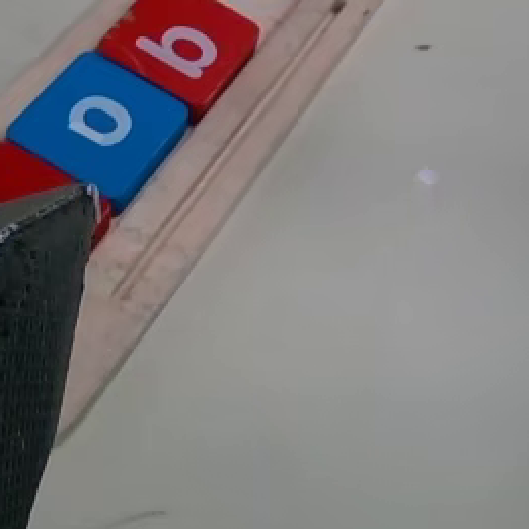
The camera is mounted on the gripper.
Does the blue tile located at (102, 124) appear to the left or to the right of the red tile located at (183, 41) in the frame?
Left
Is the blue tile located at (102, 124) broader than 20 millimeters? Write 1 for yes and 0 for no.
1
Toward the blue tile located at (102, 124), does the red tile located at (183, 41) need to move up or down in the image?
Down
